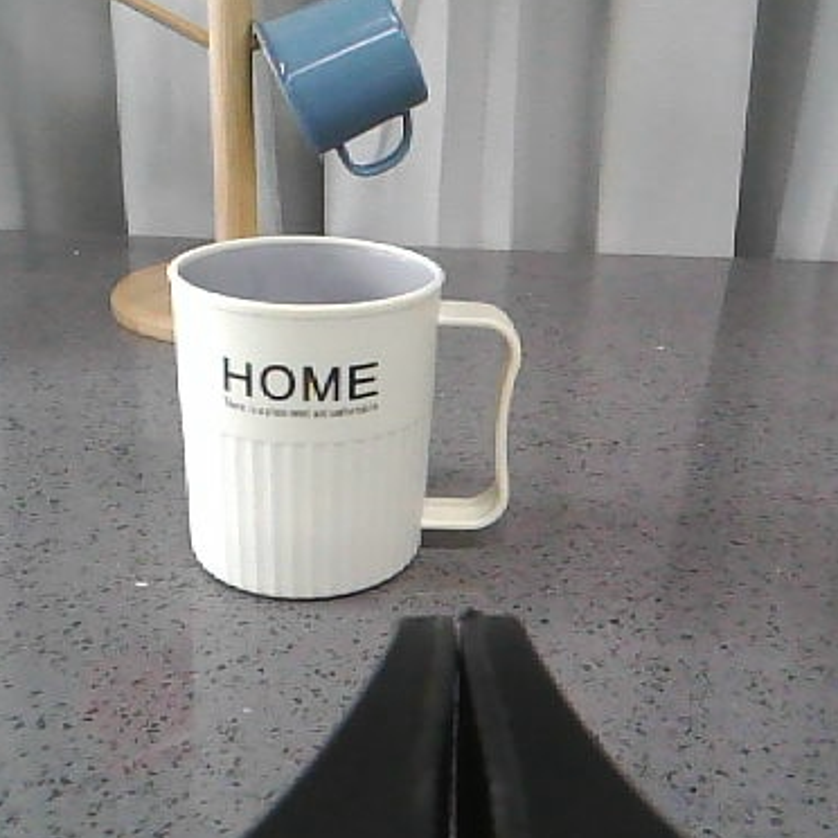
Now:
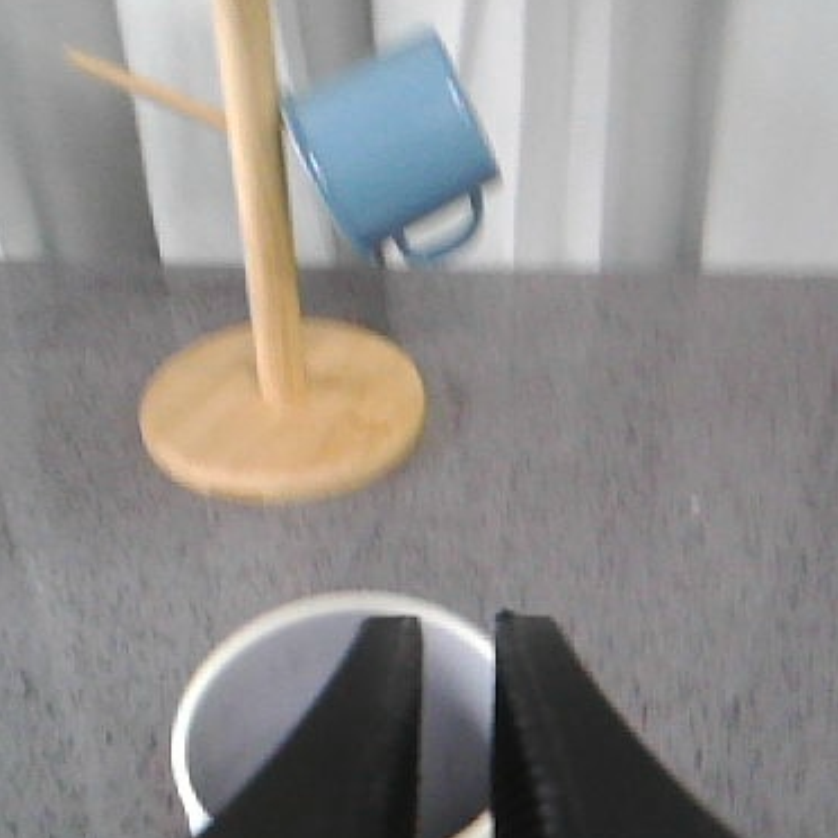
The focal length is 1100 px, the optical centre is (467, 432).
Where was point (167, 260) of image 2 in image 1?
[135, 234]
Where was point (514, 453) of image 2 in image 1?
hidden
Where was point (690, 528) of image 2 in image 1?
[583, 369]
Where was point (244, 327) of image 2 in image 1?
hidden
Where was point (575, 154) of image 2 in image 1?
[489, 148]
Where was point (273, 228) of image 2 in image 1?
[239, 127]
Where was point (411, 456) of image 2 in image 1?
hidden
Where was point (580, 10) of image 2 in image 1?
[491, 24]
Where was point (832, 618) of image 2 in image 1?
[697, 410]
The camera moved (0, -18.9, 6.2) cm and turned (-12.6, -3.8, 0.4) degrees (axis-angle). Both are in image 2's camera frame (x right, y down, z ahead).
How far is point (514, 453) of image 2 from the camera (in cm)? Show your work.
In image 1: hidden, so can't triangulate
Depth ≈ 49.8 cm
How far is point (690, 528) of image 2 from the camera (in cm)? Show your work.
In image 1: (583, 369)
Lens distortion: small
Without the rotation = (583, 369) rotated by (12.6, 3.8, -0.4) degrees = (662, 116)
Parallax in y = 116 - 528 = -412 px
Pixels from centre = 116 - 432 = -316 px
Depth = (focal length · move down - pixels from centre · move ahead) / parallax = (1100 · (-18.9) - (-316) · 6.2) / (-412) = (-20790 - (-1959.2)) / (-412) = -18830.8 / (-412) = 45.7 cm
